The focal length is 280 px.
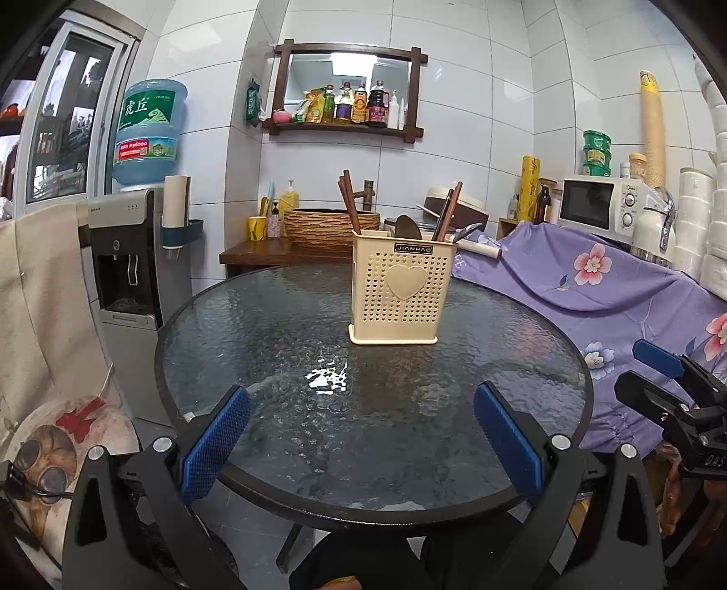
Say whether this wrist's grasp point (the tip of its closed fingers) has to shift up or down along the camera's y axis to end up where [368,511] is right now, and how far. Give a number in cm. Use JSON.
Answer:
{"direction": "down", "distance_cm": 11.6}

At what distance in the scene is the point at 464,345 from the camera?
42.5cm

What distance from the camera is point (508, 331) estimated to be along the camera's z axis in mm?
485

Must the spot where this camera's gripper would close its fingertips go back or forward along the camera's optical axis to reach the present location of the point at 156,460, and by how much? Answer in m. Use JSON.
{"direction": "back", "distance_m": 0.074}

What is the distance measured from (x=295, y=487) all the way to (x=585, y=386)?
415 millimetres

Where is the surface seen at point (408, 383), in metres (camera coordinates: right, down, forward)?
(0.055, 0.095, 0.326)

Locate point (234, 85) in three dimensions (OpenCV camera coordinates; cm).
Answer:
(-48.0, -82.4, 71.5)

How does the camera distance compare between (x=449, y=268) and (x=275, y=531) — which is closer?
(x=449, y=268)

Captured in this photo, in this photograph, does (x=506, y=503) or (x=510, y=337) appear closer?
(x=506, y=503)

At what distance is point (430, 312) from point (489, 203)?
125.1 centimetres

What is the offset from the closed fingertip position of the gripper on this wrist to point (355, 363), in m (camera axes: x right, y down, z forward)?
(-0.010, 0.041, 0.227)

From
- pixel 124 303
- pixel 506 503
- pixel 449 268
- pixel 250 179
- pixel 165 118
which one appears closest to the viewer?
pixel 506 503

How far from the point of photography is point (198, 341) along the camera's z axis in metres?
0.364

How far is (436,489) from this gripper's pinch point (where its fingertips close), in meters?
0.144

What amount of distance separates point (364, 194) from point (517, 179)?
900 mm

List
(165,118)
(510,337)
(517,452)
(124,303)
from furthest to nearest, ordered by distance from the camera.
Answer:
(124,303)
(165,118)
(510,337)
(517,452)

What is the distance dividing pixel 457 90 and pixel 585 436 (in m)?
1.583

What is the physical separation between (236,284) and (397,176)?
3.297ft

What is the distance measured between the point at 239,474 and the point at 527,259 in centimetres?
113.4

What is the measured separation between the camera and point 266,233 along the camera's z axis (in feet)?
3.925

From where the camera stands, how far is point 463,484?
7.49 inches

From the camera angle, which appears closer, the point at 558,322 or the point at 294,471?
the point at 294,471

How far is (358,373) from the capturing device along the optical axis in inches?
13.35

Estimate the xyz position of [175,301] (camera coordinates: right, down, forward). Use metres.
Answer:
(-0.695, -0.015, 0.863)

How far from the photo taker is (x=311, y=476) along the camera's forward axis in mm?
194

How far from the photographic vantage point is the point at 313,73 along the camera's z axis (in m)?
1.043

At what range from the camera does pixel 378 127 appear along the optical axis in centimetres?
108.9
